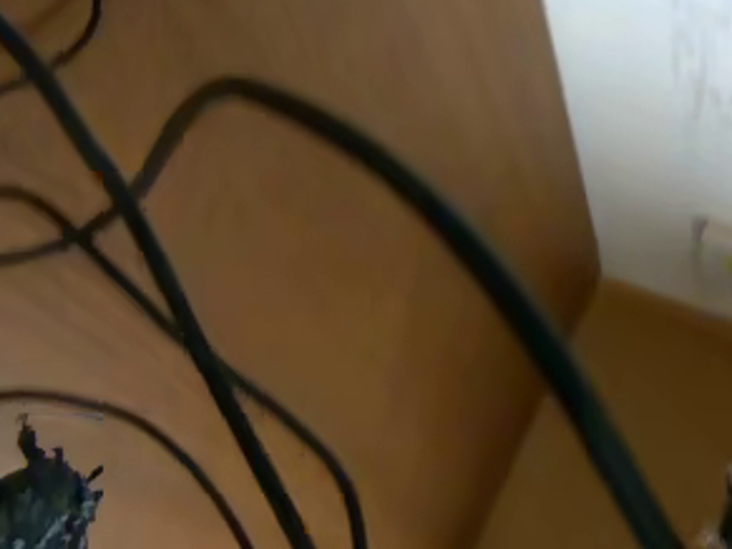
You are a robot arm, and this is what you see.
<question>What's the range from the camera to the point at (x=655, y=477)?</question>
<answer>999 millimetres</answer>
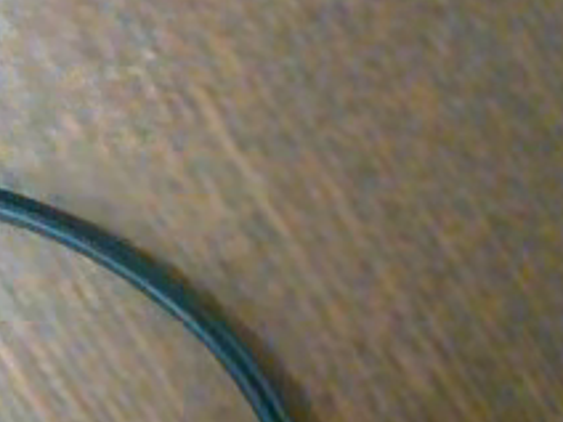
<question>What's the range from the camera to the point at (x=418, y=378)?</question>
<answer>101 millimetres</answer>
